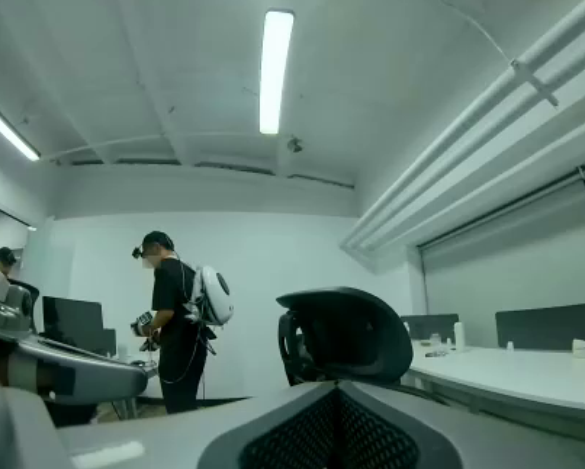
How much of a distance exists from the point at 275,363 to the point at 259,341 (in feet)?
1.06

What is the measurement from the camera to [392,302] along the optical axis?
2.29 m

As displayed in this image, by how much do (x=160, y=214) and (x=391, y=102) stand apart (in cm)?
307.7

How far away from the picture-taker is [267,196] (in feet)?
10.39

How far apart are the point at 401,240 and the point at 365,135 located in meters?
1.39

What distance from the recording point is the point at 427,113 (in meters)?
1.86

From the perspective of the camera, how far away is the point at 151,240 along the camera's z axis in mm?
1537

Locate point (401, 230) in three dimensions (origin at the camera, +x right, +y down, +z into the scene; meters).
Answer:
(1.165, -0.078, 2.202)

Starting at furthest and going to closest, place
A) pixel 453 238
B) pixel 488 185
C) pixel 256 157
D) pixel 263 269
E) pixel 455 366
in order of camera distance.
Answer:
pixel 256 157
pixel 263 269
pixel 453 238
pixel 488 185
pixel 455 366

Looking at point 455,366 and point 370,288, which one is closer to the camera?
point 455,366

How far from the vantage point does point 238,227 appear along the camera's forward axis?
2942 mm

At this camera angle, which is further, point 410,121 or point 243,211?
point 243,211

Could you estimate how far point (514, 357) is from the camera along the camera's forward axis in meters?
0.65

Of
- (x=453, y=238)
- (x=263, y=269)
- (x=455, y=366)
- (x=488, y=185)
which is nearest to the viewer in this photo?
(x=455, y=366)

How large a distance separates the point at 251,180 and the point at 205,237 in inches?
40.43

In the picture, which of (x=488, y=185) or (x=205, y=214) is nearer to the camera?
(x=488, y=185)

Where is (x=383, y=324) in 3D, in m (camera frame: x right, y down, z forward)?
(0.139, 0.138, 0.299)

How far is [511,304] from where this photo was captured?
1.01 m

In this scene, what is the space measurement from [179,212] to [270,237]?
1275mm

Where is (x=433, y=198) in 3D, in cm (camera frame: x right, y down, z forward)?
(116.0, -35.0, 162.8)

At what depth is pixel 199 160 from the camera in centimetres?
324.5

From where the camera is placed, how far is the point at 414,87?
6.026 ft

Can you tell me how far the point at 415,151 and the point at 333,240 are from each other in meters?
1.54
